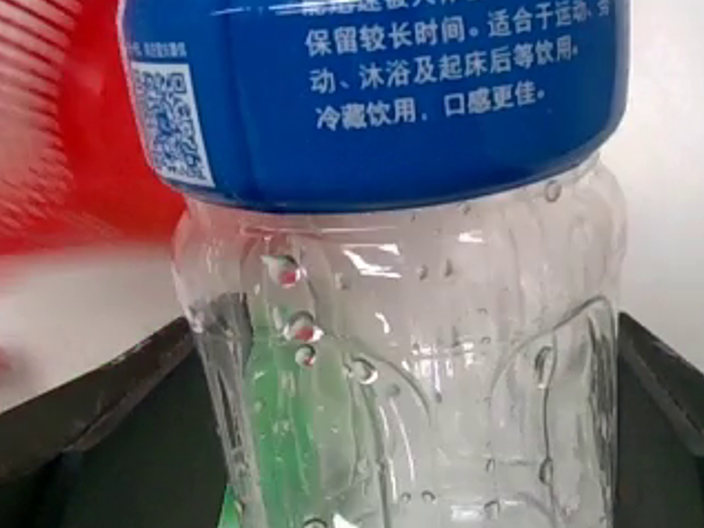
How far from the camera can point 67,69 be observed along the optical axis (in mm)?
467

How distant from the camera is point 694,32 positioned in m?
0.39

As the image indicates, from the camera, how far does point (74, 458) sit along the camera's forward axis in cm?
8.5

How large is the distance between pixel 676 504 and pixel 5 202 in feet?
1.29

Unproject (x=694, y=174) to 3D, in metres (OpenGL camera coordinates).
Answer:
(0.158, 0.041, -0.385)

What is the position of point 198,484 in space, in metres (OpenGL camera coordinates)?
(-0.019, -0.028, -0.116)

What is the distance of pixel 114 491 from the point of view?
3.42 inches

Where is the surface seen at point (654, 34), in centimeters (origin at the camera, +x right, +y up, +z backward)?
(14.4, 11.0, -39.9)

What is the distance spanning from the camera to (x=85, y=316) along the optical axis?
19.16 inches

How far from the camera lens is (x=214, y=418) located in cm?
12.0

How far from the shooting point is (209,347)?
0.388 feet

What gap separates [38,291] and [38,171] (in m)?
0.08

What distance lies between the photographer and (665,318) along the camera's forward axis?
38.2 cm

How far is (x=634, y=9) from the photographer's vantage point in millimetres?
403
